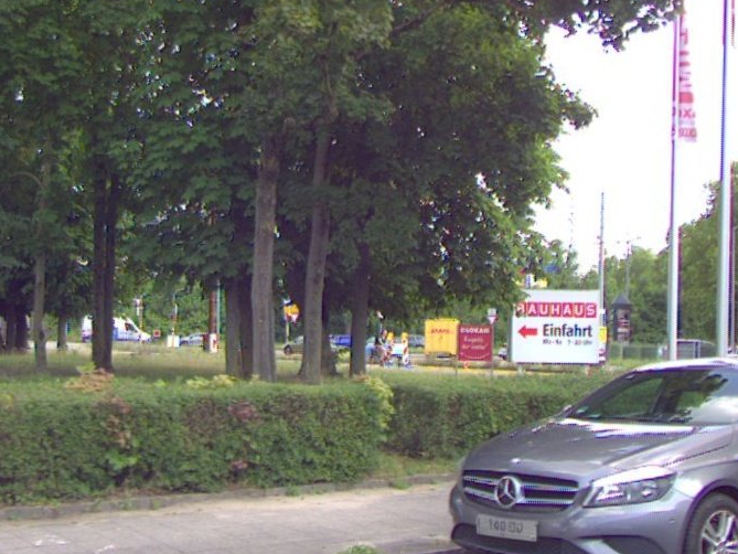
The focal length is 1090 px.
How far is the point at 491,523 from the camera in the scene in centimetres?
699

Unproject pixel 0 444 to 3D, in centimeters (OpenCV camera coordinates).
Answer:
(-286, 125, 808)

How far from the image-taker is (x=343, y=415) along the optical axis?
10.4 m

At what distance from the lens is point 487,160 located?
70.0 feet

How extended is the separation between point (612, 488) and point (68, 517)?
3.99 m

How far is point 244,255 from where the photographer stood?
24194 millimetres

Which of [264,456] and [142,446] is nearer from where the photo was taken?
[142,446]

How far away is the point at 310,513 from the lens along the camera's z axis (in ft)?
28.6

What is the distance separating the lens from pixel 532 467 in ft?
23.1

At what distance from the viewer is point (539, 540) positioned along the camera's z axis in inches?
273

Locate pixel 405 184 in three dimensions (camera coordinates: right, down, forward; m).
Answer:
(0.74, -2.04, 25.82)

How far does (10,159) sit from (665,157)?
68.7 feet

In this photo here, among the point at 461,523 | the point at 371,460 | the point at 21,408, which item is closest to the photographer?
the point at 461,523

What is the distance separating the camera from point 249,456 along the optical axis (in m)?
9.78

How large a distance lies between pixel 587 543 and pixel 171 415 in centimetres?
382

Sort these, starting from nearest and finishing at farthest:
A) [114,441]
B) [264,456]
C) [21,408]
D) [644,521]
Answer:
[644,521] < [21,408] < [114,441] < [264,456]

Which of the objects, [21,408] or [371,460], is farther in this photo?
[371,460]

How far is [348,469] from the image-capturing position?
34.1 feet

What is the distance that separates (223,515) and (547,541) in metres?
2.74

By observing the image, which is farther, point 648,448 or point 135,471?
point 135,471

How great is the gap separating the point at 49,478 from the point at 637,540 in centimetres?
441

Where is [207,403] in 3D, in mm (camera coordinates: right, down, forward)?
(-1424, 1068, 9431)

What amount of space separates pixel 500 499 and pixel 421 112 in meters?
16.8
